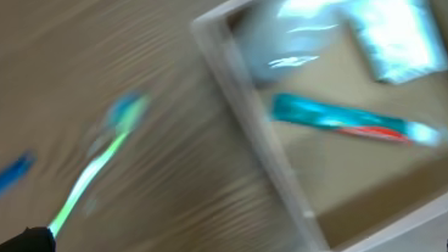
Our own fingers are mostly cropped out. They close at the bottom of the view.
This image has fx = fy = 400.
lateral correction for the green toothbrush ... left
